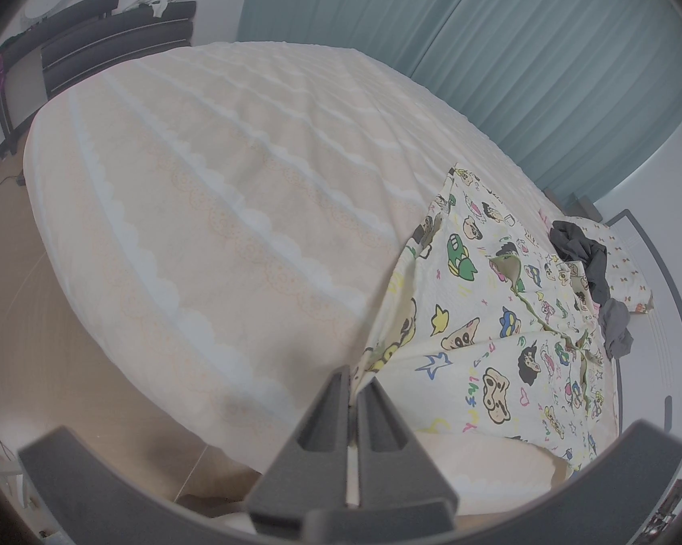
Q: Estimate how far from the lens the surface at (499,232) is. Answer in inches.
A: 10.7 in.
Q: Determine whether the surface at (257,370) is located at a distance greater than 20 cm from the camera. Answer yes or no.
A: No.
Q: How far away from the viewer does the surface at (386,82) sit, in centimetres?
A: 51.7 cm.
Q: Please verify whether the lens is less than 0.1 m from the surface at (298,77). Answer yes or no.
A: No.
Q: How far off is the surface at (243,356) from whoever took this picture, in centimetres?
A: 10.7 cm.
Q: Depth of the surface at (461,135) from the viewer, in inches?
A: 22.0 in.
